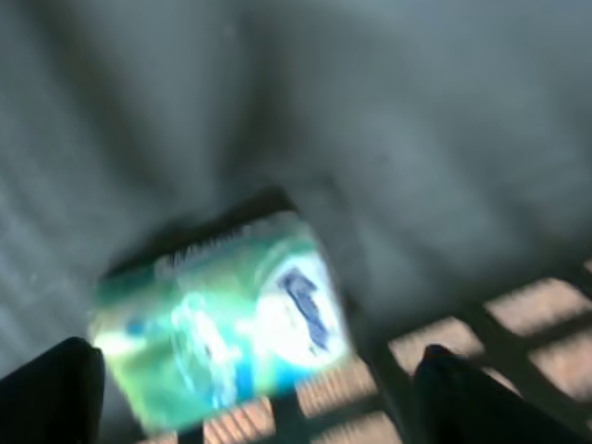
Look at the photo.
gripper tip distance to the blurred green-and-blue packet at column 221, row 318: 3 centimetres.
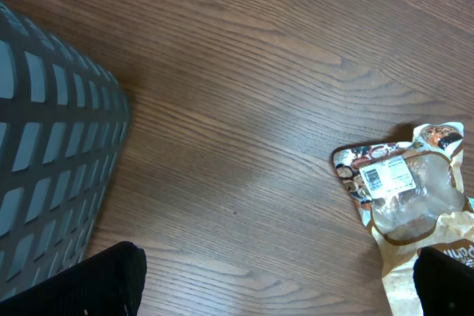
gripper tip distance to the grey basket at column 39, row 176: 15 centimetres.
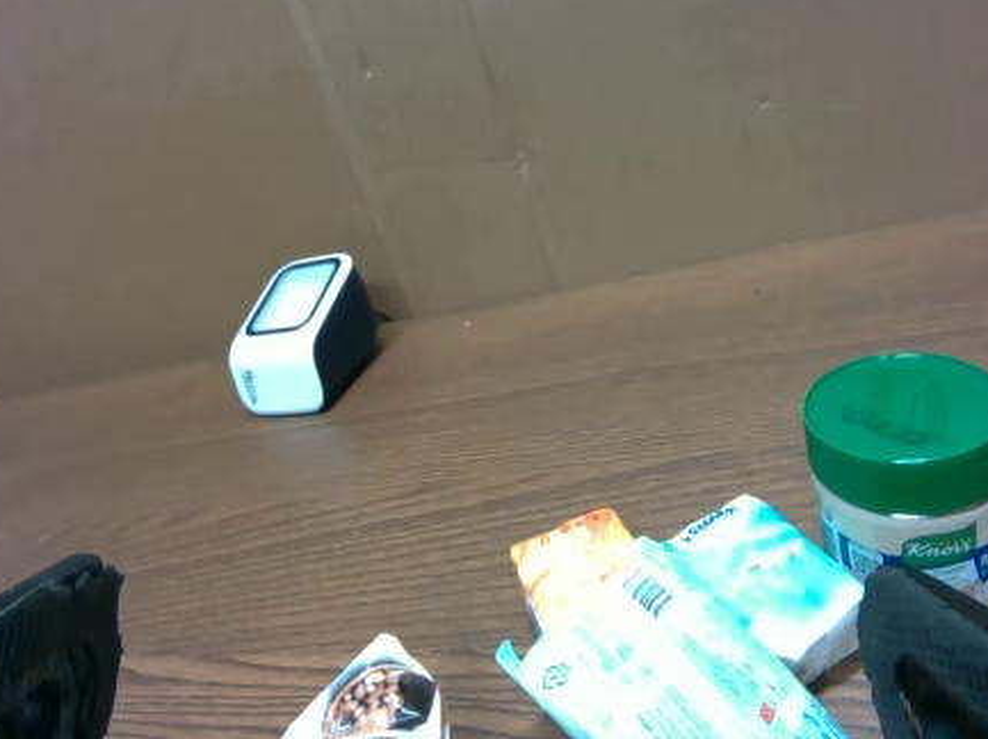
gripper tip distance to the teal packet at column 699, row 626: 19 centimetres.
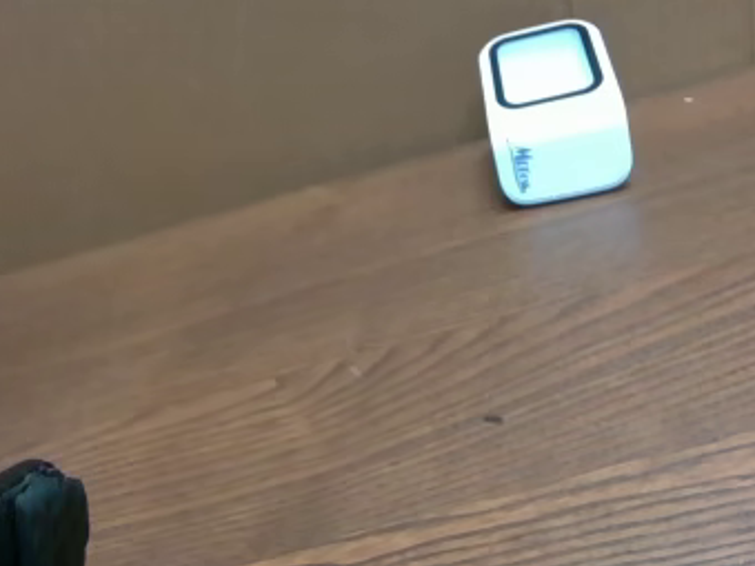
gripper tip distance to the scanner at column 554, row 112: 41 centimetres.
